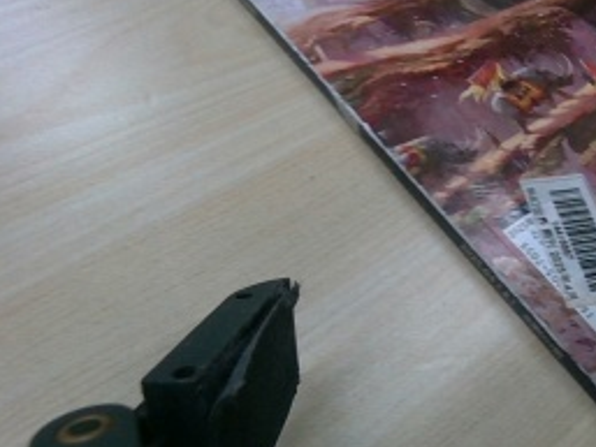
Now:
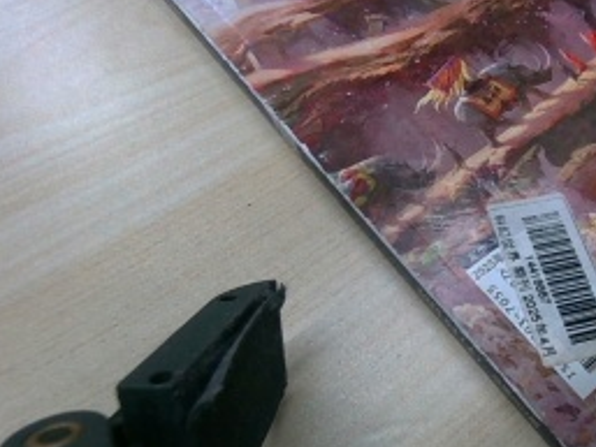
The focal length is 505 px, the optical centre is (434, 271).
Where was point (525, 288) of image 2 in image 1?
[552, 246]
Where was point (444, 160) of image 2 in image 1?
[484, 142]
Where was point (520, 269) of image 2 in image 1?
[548, 231]
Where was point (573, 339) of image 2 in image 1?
[592, 287]
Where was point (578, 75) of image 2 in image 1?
out of view
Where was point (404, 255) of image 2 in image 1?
[451, 216]
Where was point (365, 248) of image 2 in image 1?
[415, 215]
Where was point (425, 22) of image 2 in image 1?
[466, 30]
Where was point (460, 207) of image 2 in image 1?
[498, 179]
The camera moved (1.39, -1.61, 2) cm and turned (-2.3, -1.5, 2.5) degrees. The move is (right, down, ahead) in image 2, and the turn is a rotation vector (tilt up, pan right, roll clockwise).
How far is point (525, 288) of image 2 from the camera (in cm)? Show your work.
In image 1: (552, 246)
Lens distortion: small
Without the rotation = (552, 246) rotated by (2.3, 1.5, -2.5) degrees = (565, 220)
Parallax in y = 220 - 288 = -68 px
Pixels from centre = 220 - 271 = -51 px
Depth = (focal length * move down - pixels from centre * move ahead) / parallax = (505 * (-1.61) - (-51) * 2) / (-68) = (-813.05 - (-102)) / (-68) = -711.05 / (-68) = 10.5 cm
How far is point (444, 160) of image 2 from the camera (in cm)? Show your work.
In image 1: (484, 142)
Lens distortion: small
Without the rotation = (484, 142) rotated by (2.3, 1.5, -2.5) degrees = (492, 117)
Parallax in x = 492 - 444 = 48 px
Pixels from centre = 492 - 434 = 58 px
Depth = (focal length * move right - pixels from centre * move ahead) / parallax = (505 * 1.39 - 58 * 2) / 48 = (701.95 - 116) / 48 = 585.95 / 48 = 12.2 cm
